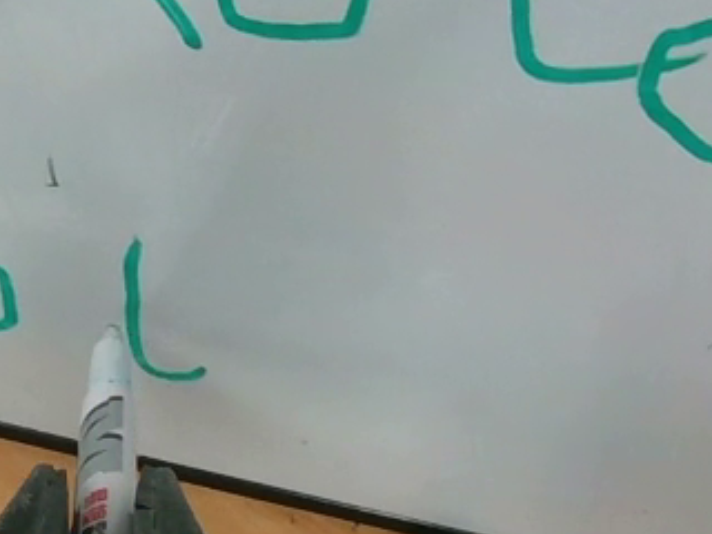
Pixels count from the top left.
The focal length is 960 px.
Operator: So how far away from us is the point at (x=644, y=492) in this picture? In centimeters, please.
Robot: 23.9 cm
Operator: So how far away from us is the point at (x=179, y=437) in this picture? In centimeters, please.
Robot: 23.6 cm
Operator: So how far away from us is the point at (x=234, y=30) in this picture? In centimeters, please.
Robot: 17.4 cm
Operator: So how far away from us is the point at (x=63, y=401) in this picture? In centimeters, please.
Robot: 23.2 cm
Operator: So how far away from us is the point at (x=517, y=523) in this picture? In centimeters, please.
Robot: 24.8 cm
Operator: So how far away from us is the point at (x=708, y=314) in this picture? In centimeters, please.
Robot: 20.7 cm
